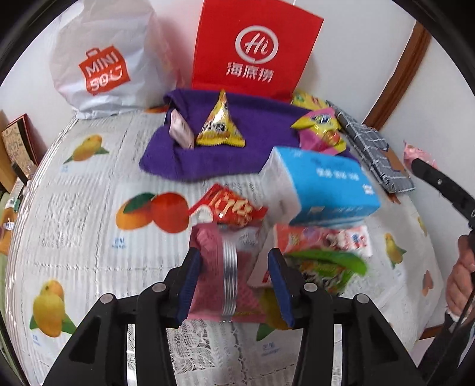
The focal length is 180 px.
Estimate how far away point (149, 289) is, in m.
0.07
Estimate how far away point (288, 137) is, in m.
0.32
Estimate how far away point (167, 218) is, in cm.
18.0
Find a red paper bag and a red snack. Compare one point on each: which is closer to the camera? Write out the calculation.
Red paper bag: pixel (230, 54), depth ≈ 25.5 cm
Red snack: pixel (231, 209), depth ≈ 17.8 cm
Comparison: 17.8 < 25.5
Closer to the camera: red snack
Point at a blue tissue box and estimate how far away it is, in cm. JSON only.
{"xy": [310, 188], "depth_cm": 16.8}
